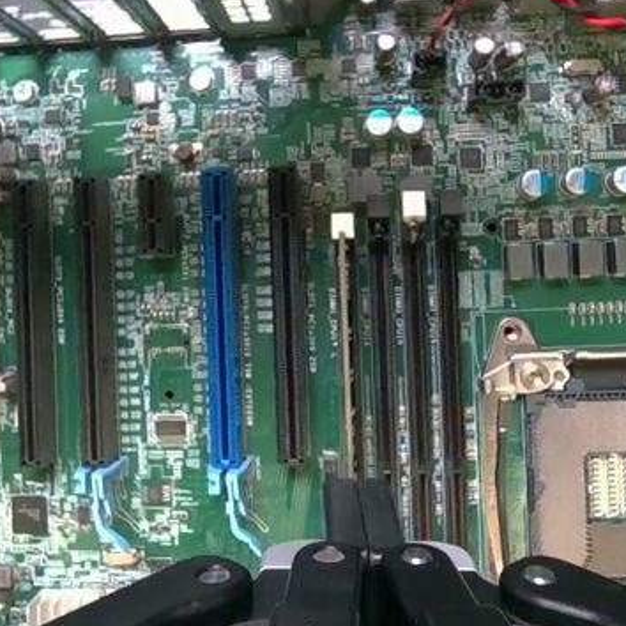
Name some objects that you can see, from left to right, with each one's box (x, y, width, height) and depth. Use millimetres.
1. black PCIe slot: [14, 180, 44, 287]; 220 mm
2. black PCIe slot: [74, 179, 44, 286]; 216 mm
3. blue PCIe slot: [200, 166, 44, 306]; 213 mm
4. black RAM slot: [267, 166, 42, 299]; 211 mm
5. black PCIe slot: [401, 226, 34, 313]; 212 mm
6. black PCIe slot: [437, 216, 32, 332]; 204 mm
7. cylindrical capacitor: [469, 35, 28, 38]; 203 mm
8. cylindrical capacitor: [518, 168, 34, 34]; 205 mm

